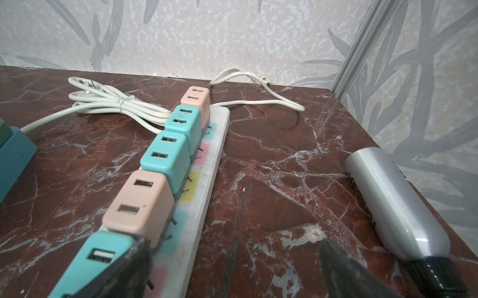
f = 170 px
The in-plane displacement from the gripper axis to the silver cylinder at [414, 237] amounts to 16.3 centimeters right and 4.5 centimeters down.
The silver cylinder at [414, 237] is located 17.4 centimeters from the end effector's fingertips.
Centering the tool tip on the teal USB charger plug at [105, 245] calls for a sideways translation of 6.6 centimeters left.
